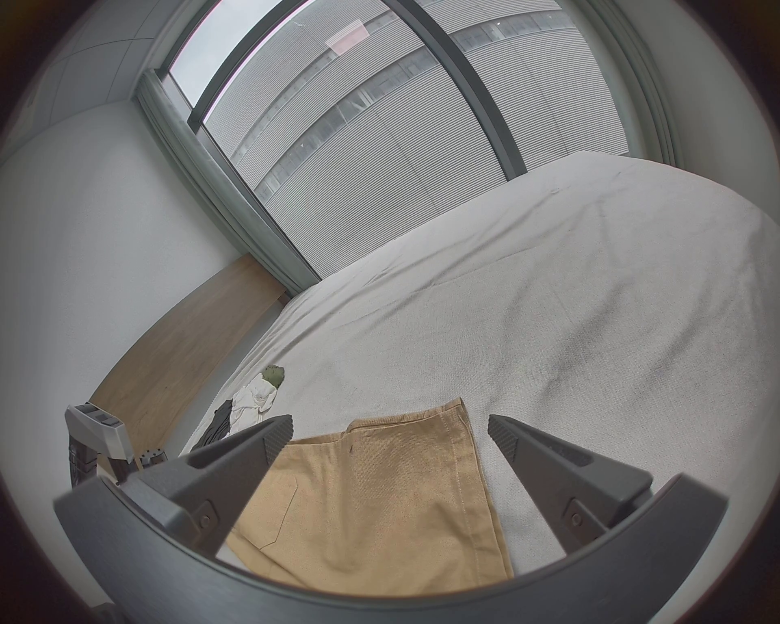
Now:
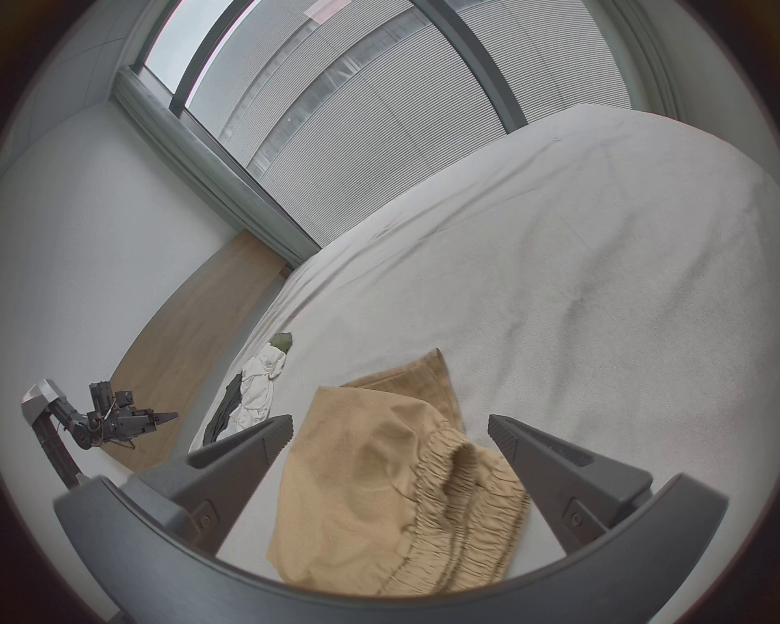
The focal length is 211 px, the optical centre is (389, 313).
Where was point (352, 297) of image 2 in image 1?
[345, 341]
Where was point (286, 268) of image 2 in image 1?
[285, 295]
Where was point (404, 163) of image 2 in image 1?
[406, 204]
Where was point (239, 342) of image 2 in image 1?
[232, 365]
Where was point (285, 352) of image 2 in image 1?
[276, 387]
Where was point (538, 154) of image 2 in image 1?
[534, 209]
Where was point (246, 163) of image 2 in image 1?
[256, 184]
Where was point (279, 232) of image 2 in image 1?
[281, 260]
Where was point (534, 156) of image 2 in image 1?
[531, 210]
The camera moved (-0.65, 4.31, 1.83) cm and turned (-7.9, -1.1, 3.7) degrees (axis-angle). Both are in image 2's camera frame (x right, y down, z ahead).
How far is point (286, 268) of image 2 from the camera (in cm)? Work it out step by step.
Same point in image 1: (285, 295)
Lens distortion: too large to triangulate
Depth by eye ≈ 144.3 cm
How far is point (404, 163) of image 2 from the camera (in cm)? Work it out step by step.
Same point in image 1: (406, 204)
Lens distortion: too large to triangulate
Depth by eye ≈ 96.9 cm
